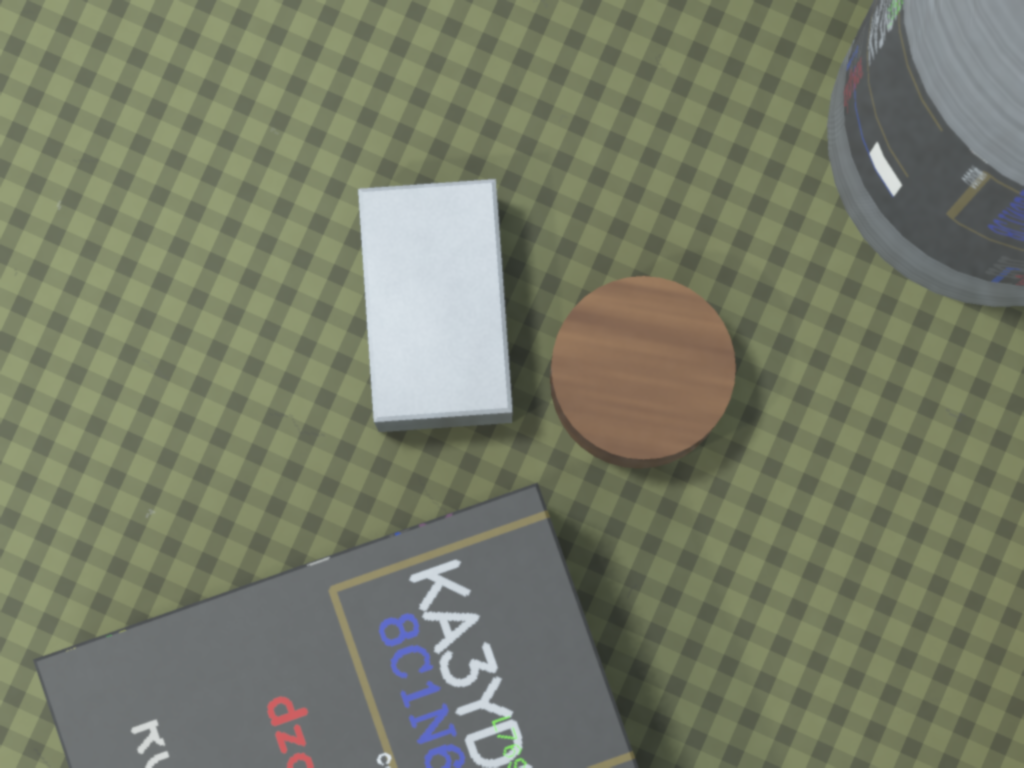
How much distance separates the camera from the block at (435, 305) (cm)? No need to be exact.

The estimated depth of the block at (435, 305) from the camera is 77 cm.

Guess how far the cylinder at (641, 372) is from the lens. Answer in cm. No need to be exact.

The distance between the camera and the cylinder at (641, 372) comes out to 77 cm.

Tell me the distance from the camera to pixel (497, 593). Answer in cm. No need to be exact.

Looking through the camera, pixel (497, 593) is about 73 cm away.

